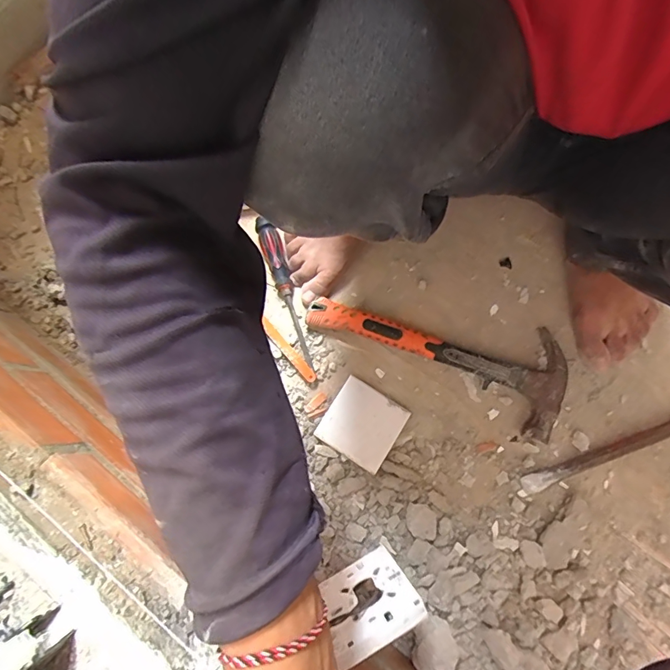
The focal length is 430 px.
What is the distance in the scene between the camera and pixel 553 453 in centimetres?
50.8

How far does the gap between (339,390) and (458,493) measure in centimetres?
18.1

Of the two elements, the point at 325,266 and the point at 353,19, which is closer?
the point at 353,19

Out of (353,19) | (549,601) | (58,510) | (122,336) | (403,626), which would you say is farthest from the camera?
(549,601)

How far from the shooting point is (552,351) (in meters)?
0.501

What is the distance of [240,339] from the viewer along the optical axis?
0.711 feet

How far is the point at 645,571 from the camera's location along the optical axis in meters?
0.484

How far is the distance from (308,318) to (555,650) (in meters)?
0.448

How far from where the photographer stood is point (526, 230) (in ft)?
1.821

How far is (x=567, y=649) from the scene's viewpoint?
1.514 ft

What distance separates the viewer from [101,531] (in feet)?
1.029

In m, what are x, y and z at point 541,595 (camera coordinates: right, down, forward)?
(0.226, 0.285, 0.476)

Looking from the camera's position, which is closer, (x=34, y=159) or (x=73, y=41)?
(x=73, y=41)

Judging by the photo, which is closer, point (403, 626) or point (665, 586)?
point (403, 626)

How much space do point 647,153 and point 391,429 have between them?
1.140 ft

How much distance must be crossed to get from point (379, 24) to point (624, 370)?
1.727 ft

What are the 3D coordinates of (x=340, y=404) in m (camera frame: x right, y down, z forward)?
(0.006, 0.082, 0.510)

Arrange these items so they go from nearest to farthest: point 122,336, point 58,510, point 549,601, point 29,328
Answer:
point 122,336 < point 58,510 < point 549,601 < point 29,328

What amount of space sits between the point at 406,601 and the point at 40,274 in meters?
0.560

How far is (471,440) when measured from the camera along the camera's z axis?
51.2 centimetres

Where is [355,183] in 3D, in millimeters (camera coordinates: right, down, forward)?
(8, -60, 168)

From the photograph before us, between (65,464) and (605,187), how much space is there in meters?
0.476

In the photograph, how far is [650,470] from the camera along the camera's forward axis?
504 mm
